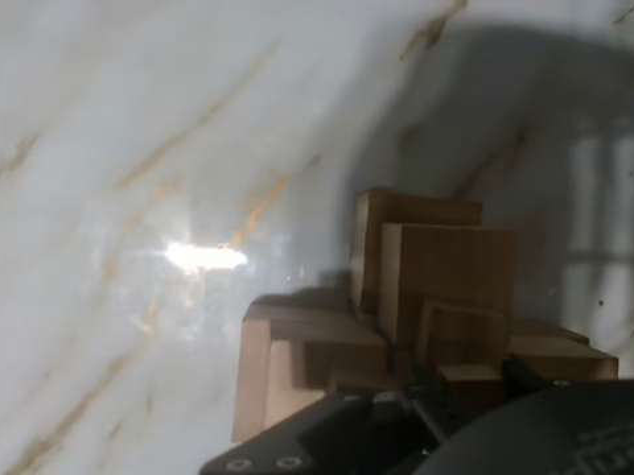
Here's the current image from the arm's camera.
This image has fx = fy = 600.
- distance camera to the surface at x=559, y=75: 0.35 m.
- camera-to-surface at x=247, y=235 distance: 0.34 m.
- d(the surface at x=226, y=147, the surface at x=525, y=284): 0.19 m.
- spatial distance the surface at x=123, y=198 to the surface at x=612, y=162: 0.29 m.
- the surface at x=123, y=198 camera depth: 0.34 m.
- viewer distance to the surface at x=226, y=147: 0.34 m.
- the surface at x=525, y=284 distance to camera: 0.36 m.
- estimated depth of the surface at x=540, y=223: 0.35 m.
